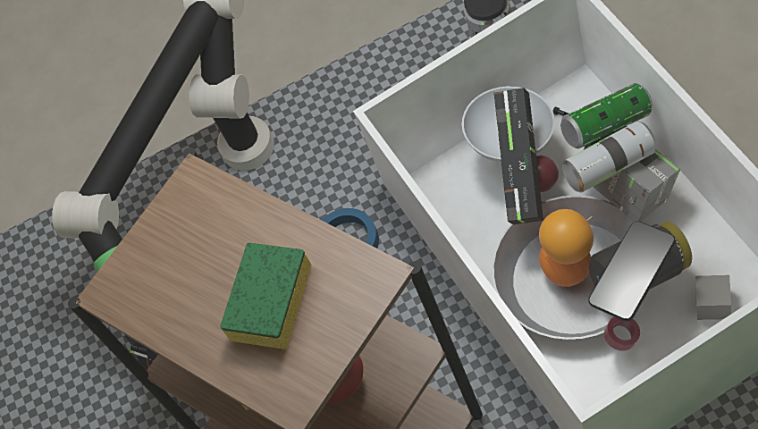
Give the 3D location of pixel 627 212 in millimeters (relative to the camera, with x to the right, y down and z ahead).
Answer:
(371, -3, 2067)

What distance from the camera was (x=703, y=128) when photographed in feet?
6.362

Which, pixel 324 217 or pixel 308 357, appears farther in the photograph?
pixel 324 217

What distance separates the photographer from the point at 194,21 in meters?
2.133

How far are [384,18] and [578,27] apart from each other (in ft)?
3.720

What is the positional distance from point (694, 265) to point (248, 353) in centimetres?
77.6

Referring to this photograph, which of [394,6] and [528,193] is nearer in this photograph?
[528,193]

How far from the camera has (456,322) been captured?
2.104 m

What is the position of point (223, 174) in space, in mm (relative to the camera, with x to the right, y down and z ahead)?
(-196, -50, 1738)

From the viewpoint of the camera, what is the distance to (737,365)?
1.906 metres

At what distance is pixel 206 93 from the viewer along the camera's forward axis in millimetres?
2178

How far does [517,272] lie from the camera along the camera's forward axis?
2.115 metres

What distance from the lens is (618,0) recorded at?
10.333 feet

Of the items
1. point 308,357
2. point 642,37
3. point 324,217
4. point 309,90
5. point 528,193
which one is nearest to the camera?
point 308,357

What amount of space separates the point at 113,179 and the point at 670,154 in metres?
0.856

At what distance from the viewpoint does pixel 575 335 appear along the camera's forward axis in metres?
2.019

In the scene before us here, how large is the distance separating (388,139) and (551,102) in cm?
29.6
